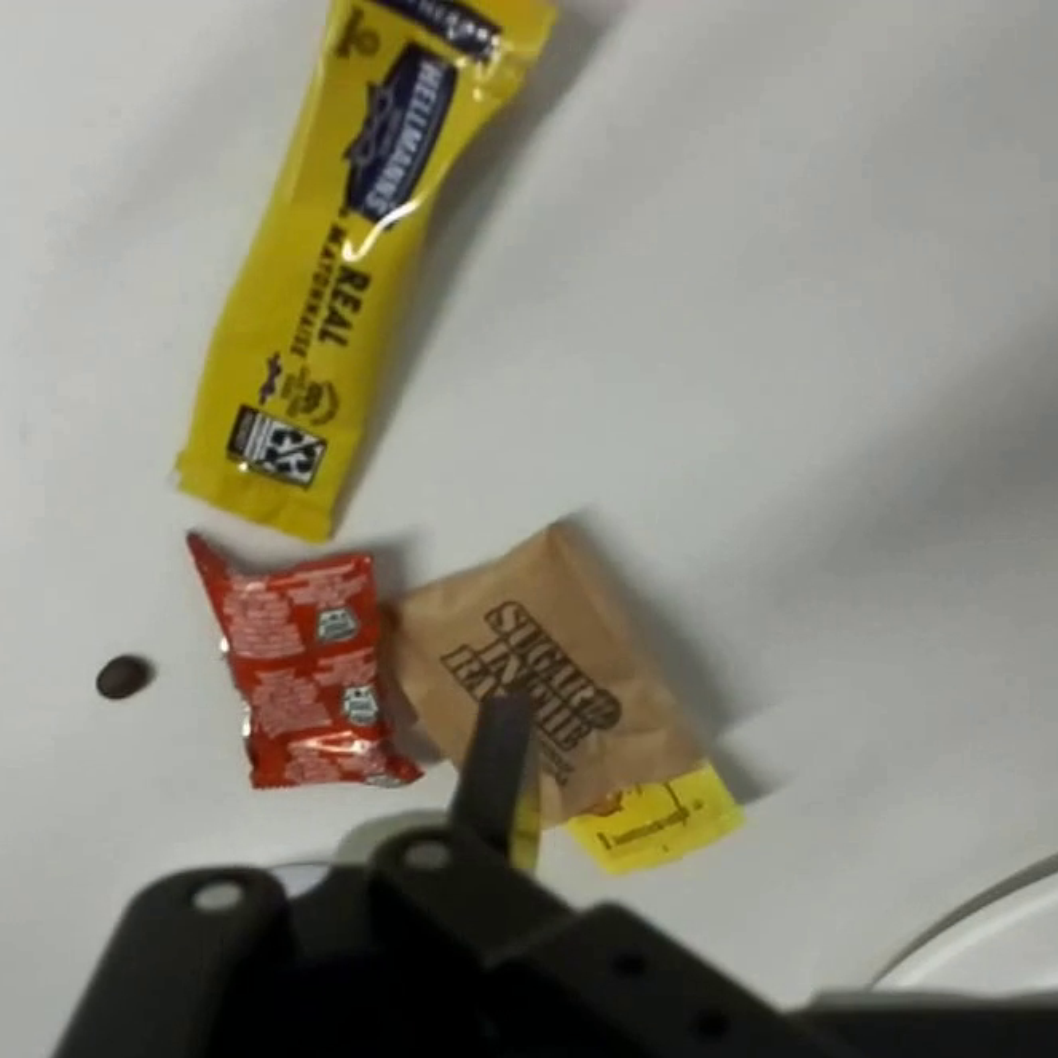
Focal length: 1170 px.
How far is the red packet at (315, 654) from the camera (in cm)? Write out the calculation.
Actual span ~ 3.0 cm
Edge pixels: (232, 673), (380, 640)
Apparent span = sqrt((380 - 232)**2 + (673 - 640)**2) = 152 px
Distance = focal length * actual span / apparent span = 1170 * 3.0 / 152 = 23.1 cm
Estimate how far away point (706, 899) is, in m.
0.30
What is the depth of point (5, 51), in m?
0.17
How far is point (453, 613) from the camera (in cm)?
22.7
